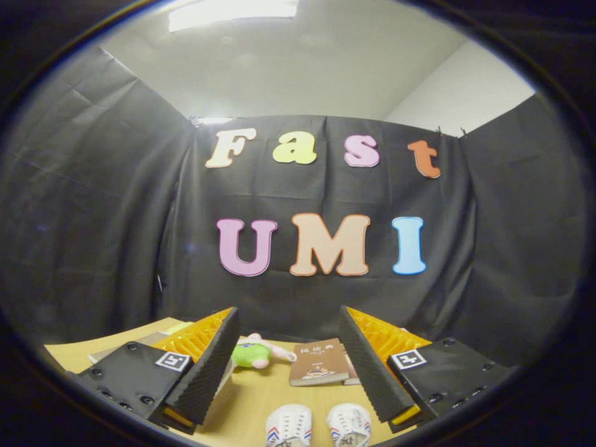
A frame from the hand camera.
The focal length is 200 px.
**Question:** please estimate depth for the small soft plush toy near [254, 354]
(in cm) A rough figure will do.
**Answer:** Roughly 46cm from the viewpoint.

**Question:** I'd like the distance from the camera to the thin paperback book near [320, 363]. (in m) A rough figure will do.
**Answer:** I'd say 0.47m.

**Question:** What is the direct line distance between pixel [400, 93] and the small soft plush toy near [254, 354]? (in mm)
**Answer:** Looks like 2653mm.

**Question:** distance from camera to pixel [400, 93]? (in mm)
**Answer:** 1565mm from the camera.

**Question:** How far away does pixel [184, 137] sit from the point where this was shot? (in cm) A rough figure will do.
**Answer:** Estimated at 111cm.

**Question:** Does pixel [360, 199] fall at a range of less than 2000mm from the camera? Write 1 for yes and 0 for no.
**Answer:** 1

